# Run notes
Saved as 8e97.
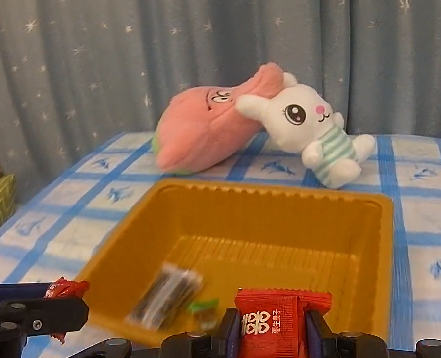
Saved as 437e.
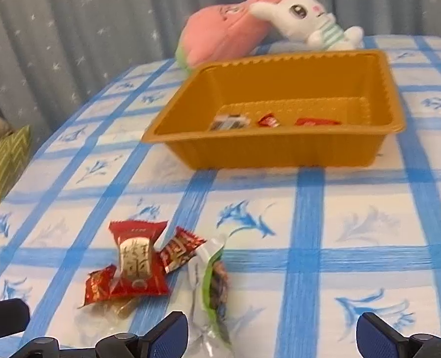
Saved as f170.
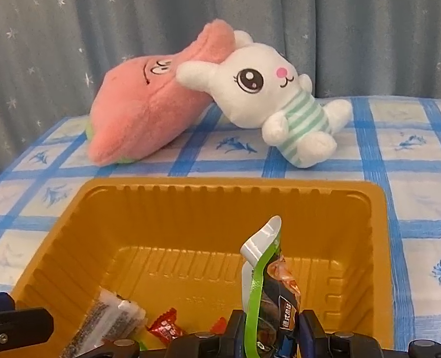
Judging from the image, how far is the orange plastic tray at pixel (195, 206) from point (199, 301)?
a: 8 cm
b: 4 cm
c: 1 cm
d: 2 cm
a
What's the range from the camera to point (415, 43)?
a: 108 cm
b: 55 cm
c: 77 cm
b
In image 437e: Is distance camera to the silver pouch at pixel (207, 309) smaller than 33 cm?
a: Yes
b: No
a
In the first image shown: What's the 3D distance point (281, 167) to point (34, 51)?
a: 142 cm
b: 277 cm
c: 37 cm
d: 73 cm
d
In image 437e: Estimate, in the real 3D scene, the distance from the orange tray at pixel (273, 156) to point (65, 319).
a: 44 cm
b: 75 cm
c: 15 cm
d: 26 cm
d
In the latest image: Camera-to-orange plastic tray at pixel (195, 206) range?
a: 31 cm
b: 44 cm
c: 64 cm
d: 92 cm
a
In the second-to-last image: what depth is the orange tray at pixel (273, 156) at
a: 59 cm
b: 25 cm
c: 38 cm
c
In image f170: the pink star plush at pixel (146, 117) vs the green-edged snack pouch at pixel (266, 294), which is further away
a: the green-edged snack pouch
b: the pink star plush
b
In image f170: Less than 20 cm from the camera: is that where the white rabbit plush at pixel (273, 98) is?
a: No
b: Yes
a
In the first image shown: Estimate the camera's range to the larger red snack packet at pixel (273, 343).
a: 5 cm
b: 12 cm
b
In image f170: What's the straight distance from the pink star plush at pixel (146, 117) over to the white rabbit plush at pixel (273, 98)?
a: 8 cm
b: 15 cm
b
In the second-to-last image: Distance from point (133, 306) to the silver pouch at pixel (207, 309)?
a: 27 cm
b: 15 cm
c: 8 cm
c
